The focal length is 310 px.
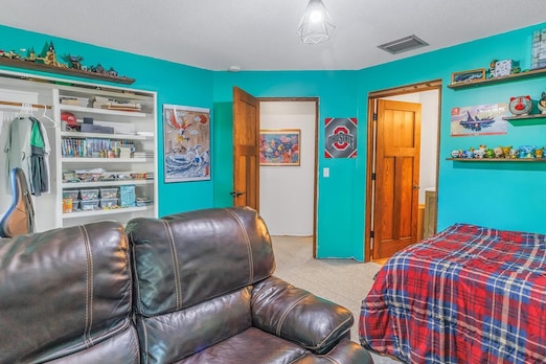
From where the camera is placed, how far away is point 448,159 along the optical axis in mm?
3101

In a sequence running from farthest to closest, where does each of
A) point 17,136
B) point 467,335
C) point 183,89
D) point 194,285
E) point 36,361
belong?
1. point 183,89
2. point 17,136
3. point 467,335
4. point 194,285
5. point 36,361

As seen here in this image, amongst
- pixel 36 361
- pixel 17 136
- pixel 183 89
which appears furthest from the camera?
pixel 183 89

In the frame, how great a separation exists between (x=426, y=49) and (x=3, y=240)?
3.60 metres

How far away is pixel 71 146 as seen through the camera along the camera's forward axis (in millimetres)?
2783

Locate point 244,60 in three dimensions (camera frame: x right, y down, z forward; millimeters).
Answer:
(-325, -1358, 3436)

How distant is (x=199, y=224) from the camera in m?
1.63

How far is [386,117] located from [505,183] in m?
1.52

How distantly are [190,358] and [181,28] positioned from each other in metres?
2.42

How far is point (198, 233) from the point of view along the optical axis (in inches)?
62.7

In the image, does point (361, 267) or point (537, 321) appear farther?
point (361, 267)

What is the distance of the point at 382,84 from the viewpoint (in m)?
3.66

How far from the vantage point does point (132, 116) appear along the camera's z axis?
3.16 metres

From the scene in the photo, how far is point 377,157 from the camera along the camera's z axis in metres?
3.90

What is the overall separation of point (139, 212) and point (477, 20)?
3.55 metres

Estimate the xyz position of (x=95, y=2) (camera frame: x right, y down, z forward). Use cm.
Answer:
(-124, -125, 211)

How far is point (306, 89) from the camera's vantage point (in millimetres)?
3896

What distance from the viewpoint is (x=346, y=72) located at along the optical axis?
389 centimetres

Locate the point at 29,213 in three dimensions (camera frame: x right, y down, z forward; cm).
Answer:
(-168, 22, 209)

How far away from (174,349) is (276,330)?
19.6 inches

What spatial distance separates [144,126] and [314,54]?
1.94 meters

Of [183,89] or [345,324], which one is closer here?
[345,324]

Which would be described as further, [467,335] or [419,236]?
[419,236]
